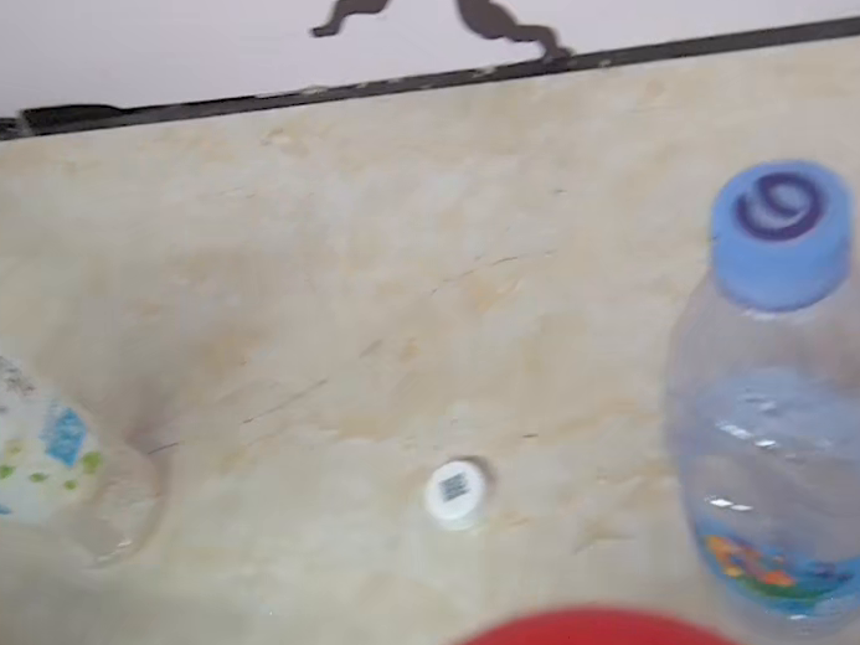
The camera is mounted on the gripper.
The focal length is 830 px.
| breadth of the blue cap near [786, 210] (centimetres) | 3.0 |
| farther one between the blue cap near [786, 210] and the white cap near [456, 489] | white cap |
